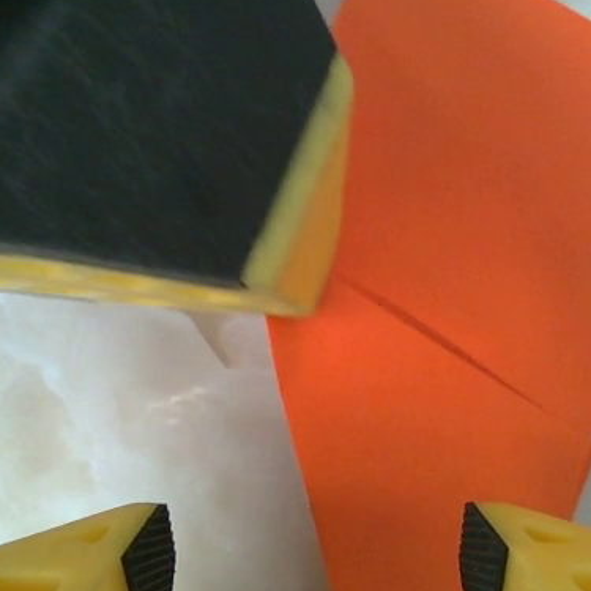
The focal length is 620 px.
How much more must the gripper move forward for its fingers to be level with the paper at (489, 183)?
A. 0.088m
B. 0.062m
C. 0.044m
D. 0.031m
A

Across and up/down, how far is the paper at (489, 183) from where the TCP is pointing?
A. left: 0.045m and up: 0.030m
B. left: 0.045m and down: 0.030m
C. right: 0.045m and down: 0.030m
D. right: 0.045m and up: 0.030m
D

